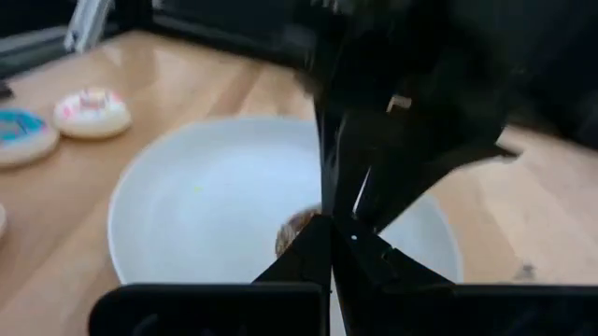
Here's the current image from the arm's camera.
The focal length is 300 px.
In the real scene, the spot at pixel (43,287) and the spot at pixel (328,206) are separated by 128 millimeters, point to point.
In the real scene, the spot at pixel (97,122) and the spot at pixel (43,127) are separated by 30 millimeters, point to point.
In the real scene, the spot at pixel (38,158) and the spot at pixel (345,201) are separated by 188 millimeters, point to point.
